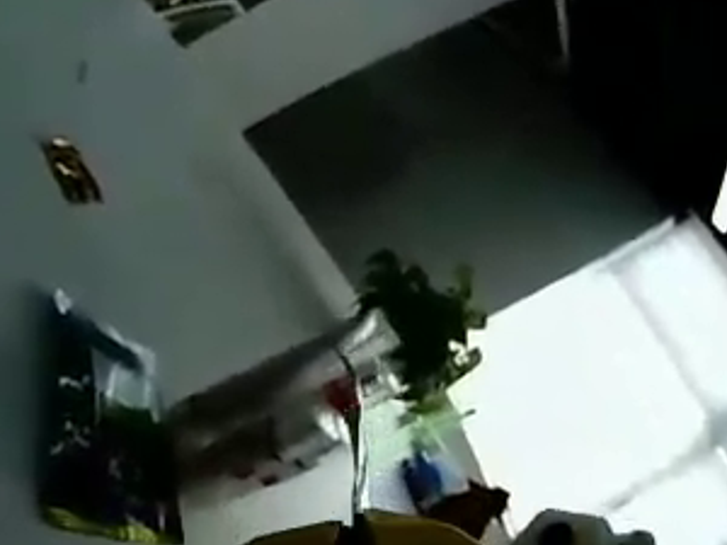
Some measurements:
1. Give the depth of the spot at pixel <401, 83> relative to the camera. Answer in a sentence.
The distance from the camera to the spot at pixel <401, 83> is 379 cm.
2. Which one is farther, camera-wise: the bottles at <253, 427> or the potted plant at <418, 320>? Answer in a sentence.
Between the potted plant at <418, 320> and the bottles at <253, 427>, the one that lies farther from the camera is the potted plant.
3. Taking the black-and-green sachet at <105, 449> as the closer one, how much farther is the spot at pixel <505, 185>? Answer in a sentence.
With the black-and-green sachet at <105, 449> set to zero depth, the spot at pixel <505, 185> sits at 283 cm.
